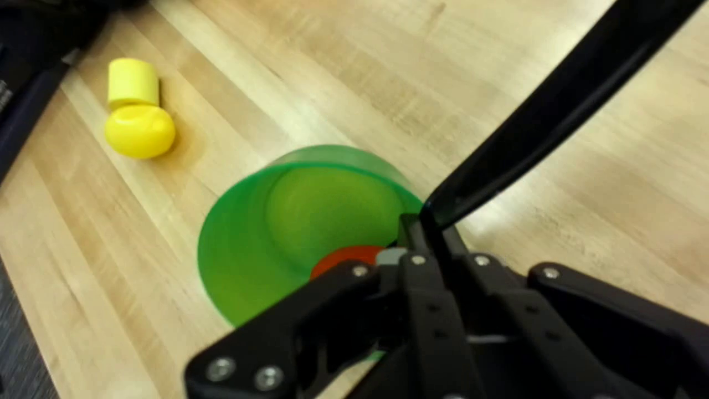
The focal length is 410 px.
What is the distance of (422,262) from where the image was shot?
0.125 metres

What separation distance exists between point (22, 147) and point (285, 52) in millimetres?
341

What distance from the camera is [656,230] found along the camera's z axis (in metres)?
0.192

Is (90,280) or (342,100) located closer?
(342,100)

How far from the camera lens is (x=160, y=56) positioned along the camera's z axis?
36.7 cm

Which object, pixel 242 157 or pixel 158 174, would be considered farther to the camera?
pixel 158 174

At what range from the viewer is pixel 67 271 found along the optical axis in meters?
0.377

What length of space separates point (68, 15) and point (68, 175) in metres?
0.149

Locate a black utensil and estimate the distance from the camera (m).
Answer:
[537, 122], 0.100 m

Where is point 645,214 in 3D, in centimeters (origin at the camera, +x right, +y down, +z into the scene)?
(13.9, 0.7, 19.5)

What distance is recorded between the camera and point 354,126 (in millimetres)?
271

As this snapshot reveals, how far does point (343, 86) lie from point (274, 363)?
0.740 feet

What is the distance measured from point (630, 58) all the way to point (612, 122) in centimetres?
14.8

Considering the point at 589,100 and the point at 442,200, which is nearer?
the point at 589,100

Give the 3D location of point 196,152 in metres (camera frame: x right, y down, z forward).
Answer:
(-0.128, -0.038, 0.329)

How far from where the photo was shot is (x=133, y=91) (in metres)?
0.326

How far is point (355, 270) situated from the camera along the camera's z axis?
11.8cm

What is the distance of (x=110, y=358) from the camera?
33.5cm
